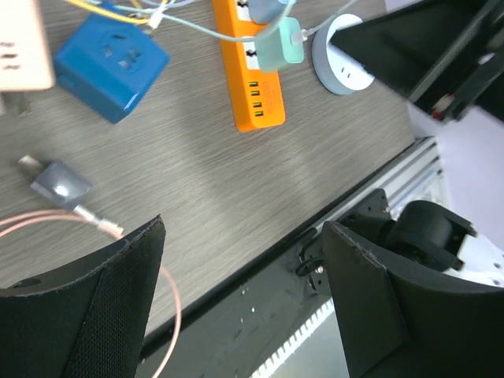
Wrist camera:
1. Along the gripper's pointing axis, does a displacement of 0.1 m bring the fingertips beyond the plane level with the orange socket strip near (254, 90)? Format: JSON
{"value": false}
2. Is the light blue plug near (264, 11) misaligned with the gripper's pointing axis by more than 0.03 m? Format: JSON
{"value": false}
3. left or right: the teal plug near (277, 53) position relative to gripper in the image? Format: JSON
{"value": "right"}
